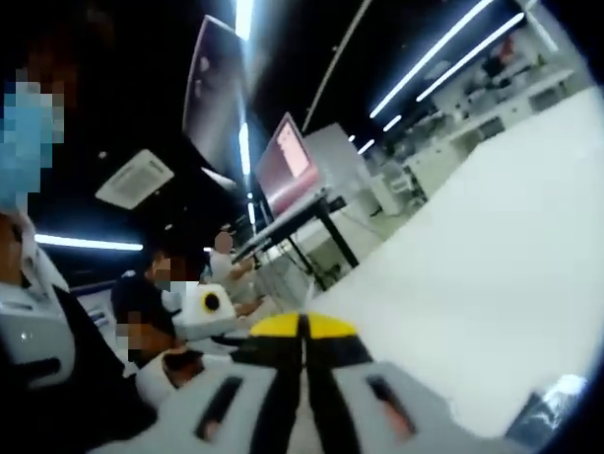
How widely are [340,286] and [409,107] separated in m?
5.473

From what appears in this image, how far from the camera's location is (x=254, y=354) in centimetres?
6.7

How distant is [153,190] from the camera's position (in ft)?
7.953

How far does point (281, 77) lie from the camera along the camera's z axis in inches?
94.23

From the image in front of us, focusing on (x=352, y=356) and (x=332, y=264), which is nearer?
(x=352, y=356)

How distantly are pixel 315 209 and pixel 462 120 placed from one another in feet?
17.797

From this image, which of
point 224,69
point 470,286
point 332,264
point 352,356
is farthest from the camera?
point 332,264

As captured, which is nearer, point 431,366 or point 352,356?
point 352,356

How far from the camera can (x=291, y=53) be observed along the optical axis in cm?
197.3

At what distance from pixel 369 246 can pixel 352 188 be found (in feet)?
8.590

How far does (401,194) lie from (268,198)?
2.974 metres

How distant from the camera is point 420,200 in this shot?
9.587 feet

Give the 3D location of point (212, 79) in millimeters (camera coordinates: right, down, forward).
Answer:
(-304, -494, 515)

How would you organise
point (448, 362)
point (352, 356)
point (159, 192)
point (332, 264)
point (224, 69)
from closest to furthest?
point (352, 356)
point (448, 362)
point (224, 69)
point (332, 264)
point (159, 192)

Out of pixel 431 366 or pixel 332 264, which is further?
pixel 332 264

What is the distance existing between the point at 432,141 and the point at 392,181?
235.7 centimetres

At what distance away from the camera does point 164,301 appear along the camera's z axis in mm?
199

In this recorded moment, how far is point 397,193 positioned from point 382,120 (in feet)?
8.221

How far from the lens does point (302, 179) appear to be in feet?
1.873

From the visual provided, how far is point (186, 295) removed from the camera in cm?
20.2

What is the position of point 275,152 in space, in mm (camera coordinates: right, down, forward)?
(-89, -246, 649)

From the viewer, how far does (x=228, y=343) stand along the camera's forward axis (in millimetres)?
200

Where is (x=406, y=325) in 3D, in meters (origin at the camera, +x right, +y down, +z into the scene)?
(0.106, 0.101, 0.175)
